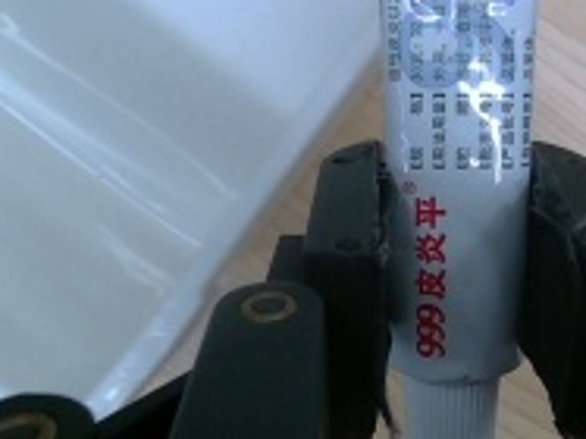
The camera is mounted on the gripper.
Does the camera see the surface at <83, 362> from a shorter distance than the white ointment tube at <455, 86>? No
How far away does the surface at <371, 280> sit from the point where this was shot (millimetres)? It's roughly 76 mm from the lens.
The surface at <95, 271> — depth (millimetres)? It's roughly 302 mm from the lens.
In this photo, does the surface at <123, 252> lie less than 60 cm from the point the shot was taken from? Yes
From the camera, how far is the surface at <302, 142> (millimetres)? Depth: 276 mm.
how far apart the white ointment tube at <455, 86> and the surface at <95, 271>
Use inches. 9.6 in
